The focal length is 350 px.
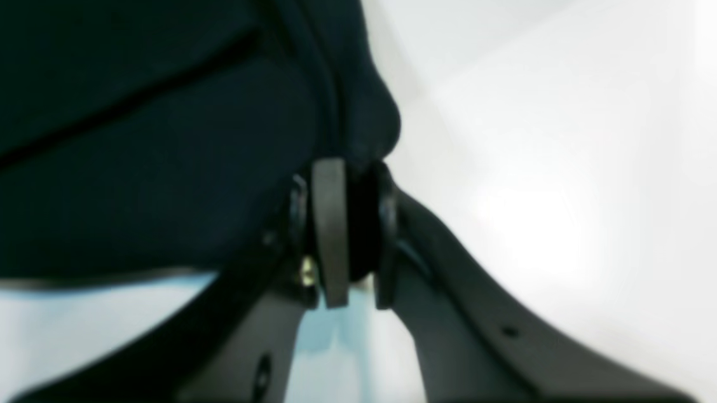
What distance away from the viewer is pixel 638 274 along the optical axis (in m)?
0.127

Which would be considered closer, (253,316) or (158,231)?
(253,316)

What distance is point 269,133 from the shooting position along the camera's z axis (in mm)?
139

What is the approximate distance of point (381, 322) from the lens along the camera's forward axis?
127 mm

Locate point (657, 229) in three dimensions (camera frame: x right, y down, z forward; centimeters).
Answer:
(11.2, 1.0, 12.9)

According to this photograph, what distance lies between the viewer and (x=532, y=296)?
0.127 meters

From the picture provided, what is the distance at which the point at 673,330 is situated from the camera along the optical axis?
0.124 meters

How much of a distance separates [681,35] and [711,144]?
1.76 inches

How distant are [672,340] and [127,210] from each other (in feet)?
0.687

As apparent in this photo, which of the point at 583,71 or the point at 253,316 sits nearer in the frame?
the point at 253,316

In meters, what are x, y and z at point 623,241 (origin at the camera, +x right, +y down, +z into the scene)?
(0.099, 0.015, 0.129)

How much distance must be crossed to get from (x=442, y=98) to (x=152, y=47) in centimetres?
12.0

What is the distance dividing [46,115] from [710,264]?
26.4 cm

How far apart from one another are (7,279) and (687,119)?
269mm

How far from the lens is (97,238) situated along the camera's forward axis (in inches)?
5.24

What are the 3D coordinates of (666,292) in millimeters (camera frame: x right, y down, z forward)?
(113, 33, 126)

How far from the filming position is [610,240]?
129mm

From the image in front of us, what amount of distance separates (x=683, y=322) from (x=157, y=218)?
200 mm

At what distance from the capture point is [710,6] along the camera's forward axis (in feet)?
0.456

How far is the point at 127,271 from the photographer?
0.131 metres
